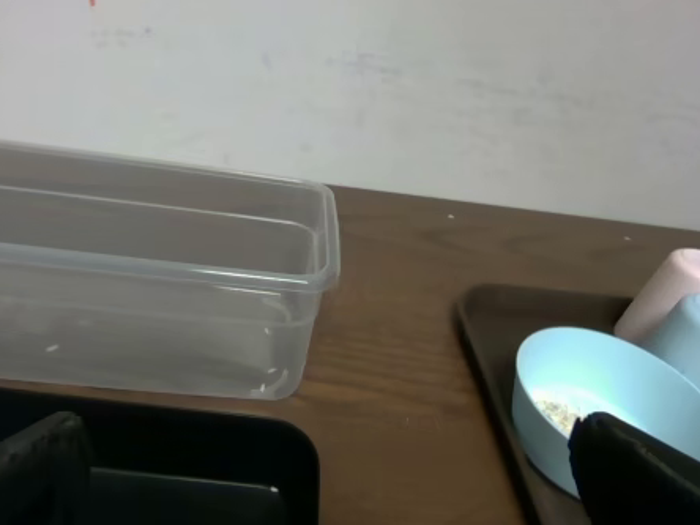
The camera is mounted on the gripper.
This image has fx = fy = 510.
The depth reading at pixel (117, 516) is 235 mm.
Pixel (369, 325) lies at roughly 397 mm from the camera.
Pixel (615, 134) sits 615 mm from the camera.
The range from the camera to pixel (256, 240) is 378 mm.
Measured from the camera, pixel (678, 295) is 382 mm away.
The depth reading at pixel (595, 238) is 611 mm.
